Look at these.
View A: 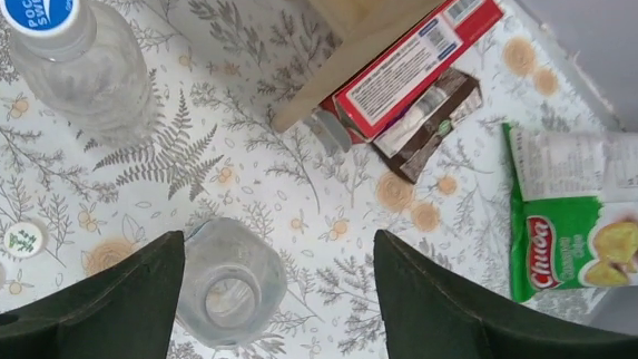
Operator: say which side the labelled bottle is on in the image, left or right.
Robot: left
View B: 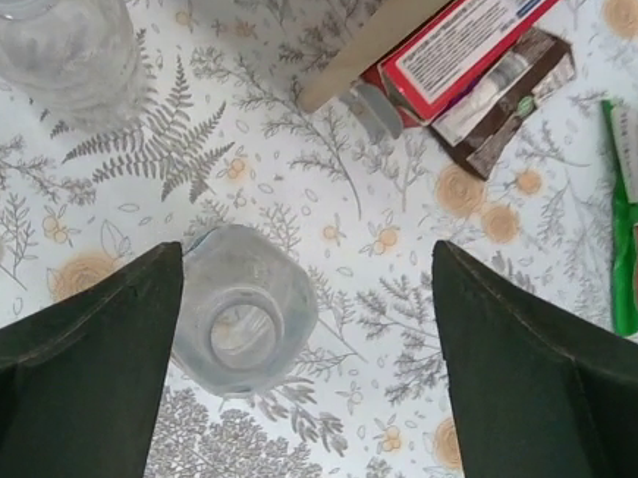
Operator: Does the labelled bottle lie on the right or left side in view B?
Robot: left
